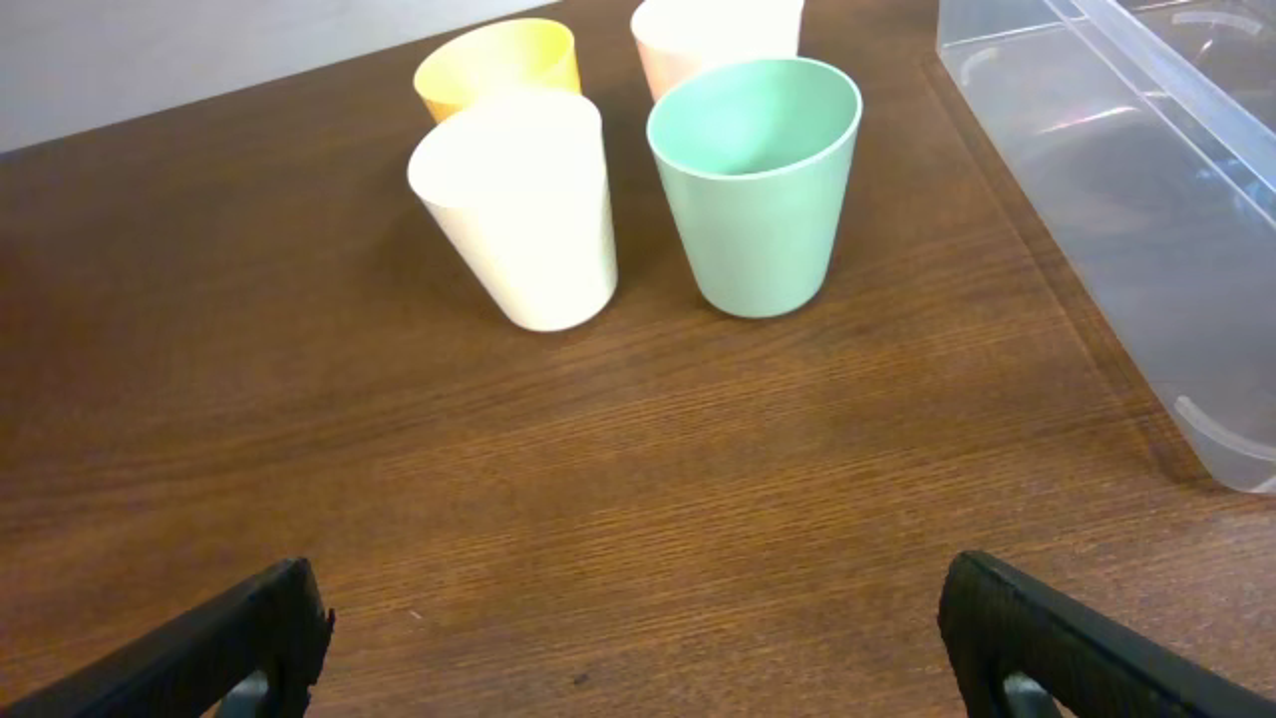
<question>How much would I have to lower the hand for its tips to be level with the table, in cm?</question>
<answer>12.1 cm.</answer>
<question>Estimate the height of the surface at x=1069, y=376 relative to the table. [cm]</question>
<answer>0.0 cm.</answer>
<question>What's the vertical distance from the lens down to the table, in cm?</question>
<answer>21.5 cm.</answer>
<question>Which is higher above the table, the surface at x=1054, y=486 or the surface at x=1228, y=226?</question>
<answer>The surface at x=1228, y=226.</answer>
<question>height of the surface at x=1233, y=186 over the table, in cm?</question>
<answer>8.6 cm.</answer>
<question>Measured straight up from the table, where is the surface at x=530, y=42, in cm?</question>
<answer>7.7 cm.</answer>
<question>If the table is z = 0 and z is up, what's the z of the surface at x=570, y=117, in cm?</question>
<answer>7.9 cm.</answer>
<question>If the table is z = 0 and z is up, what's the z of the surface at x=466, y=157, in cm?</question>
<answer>7.4 cm.</answer>
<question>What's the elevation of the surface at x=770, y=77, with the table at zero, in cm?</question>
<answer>7.9 cm.</answer>
